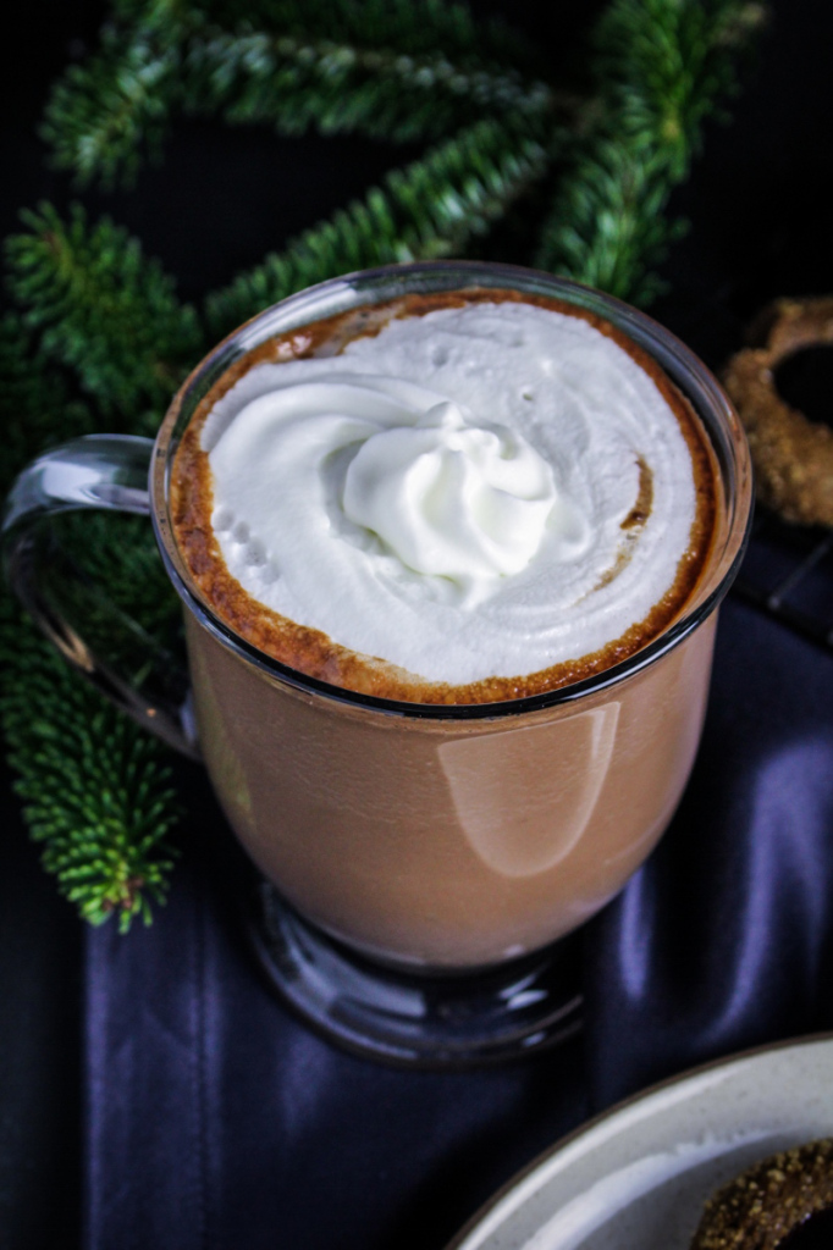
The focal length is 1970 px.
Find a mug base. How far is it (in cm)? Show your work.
Pixel: (418, 999)
Opposite edges: (260, 964), (580, 1027)
Span in pixels = sqrt((580 - 260)^2 + (1027 - 964)^2) = 326 px
True span ≈ 6.0 cm
Depth = focal length * true span / span in pixels = 1970 * 6.0 / 326 = 36.3 cm
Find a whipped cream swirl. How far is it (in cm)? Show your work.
Pixel: (457, 490)
Opposite edges: (213, 486), (693, 498)
Span in pixels = sqrt((693 - 213)^2 + (498 - 486)^2) = 480 px
True span ≈ 6.9 cm
Depth = focal length * true span / span in pixels = 1970 * 6.9 / 480 = 28.3 cm
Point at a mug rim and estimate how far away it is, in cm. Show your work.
Pixel: (445, 280)
Opposite edges: (154, 446), (749, 480)
Span in pixels = sqrt((749 - 154)^2 + (480 - 446)^2) = 596 px
True span ≈ 9.2 cm
Depth = focal length * true span / span in pixels = 1970 * 9.2 / 596 = 30.4 cm
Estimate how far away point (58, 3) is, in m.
0.53
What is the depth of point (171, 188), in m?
0.49
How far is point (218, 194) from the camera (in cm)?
49.0
